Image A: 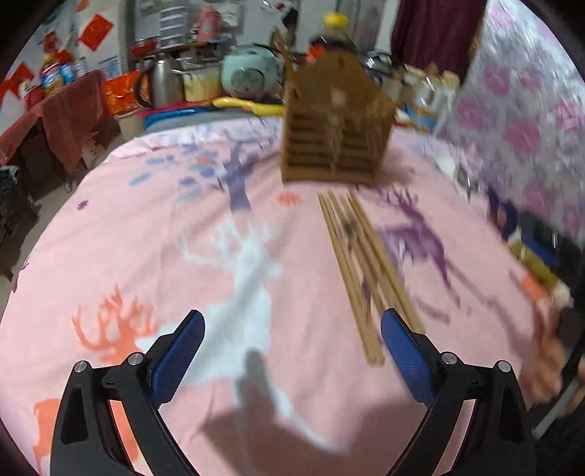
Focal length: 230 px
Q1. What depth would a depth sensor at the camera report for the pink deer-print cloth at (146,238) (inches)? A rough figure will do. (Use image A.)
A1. Around 8 inches

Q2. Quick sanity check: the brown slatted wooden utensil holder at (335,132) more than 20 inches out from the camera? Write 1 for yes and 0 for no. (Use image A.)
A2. 0

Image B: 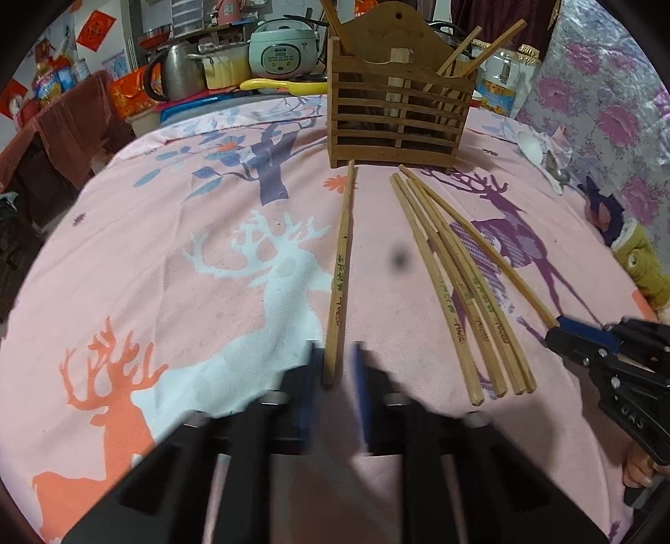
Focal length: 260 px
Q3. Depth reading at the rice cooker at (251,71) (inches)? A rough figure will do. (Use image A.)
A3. Around 23 inches

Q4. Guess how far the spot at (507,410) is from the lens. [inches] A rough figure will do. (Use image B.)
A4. Around 4 inches

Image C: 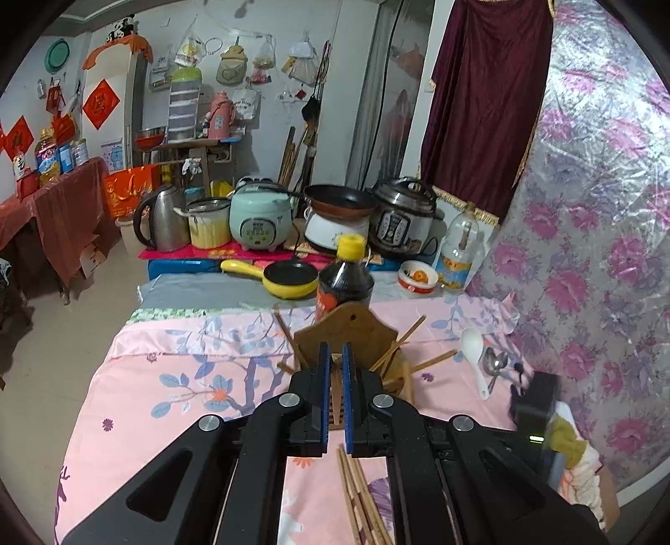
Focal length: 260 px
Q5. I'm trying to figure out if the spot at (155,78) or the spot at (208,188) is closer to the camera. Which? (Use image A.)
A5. The spot at (208,188)

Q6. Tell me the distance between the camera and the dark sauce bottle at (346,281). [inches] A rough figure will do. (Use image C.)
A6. Around 13 inches

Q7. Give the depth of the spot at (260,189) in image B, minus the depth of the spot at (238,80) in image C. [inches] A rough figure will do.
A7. -51 inches

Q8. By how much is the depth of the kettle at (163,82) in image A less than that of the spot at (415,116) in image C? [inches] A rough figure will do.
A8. 18 inches

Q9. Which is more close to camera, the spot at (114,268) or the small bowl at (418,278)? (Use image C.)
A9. The small bowl at (418,278)

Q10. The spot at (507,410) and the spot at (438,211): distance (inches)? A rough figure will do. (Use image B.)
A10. Around 7 inches

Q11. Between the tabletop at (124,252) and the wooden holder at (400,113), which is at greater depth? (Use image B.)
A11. The wooden holder

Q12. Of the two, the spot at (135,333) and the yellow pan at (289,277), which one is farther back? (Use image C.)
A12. The yellow pan at (289,277)

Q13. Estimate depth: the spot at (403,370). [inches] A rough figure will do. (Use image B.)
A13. Around 5 inches

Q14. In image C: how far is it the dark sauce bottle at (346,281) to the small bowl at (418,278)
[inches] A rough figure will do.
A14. Around 19 inches

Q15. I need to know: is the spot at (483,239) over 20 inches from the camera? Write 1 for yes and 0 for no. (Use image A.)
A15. 0

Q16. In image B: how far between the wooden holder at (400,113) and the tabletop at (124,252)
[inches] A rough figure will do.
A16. Around 11 inches

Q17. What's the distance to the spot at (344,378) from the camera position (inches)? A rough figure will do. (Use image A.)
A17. Around 5 inches

